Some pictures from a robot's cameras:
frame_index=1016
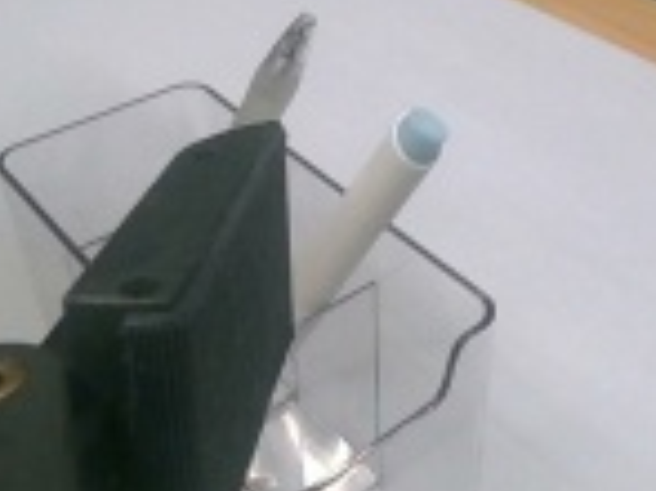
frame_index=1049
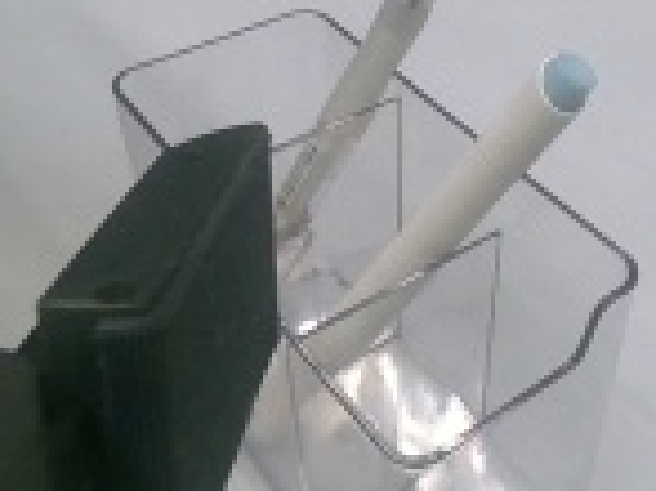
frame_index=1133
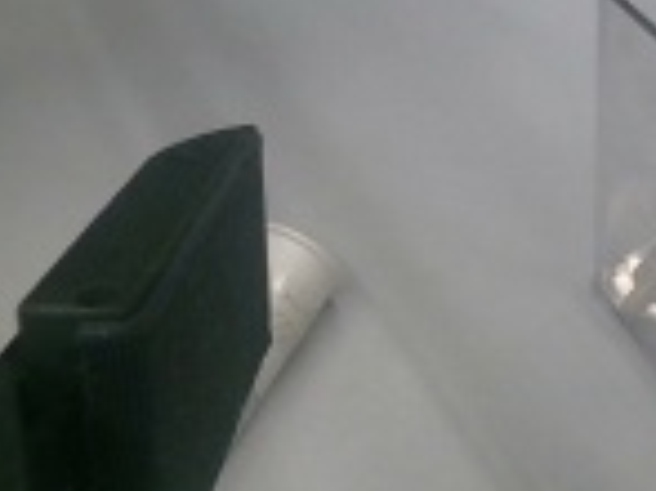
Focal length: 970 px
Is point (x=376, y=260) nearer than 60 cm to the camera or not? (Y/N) Y
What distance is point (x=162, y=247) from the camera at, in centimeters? 8.1 cm
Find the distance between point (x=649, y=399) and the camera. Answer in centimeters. 22.9 cm
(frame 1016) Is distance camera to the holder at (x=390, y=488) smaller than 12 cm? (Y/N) N
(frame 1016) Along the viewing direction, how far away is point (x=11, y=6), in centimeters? 54.8 cm
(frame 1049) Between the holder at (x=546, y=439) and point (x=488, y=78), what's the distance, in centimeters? 24.0 cm
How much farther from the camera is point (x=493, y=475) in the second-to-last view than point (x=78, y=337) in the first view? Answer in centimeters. 12.7 cm
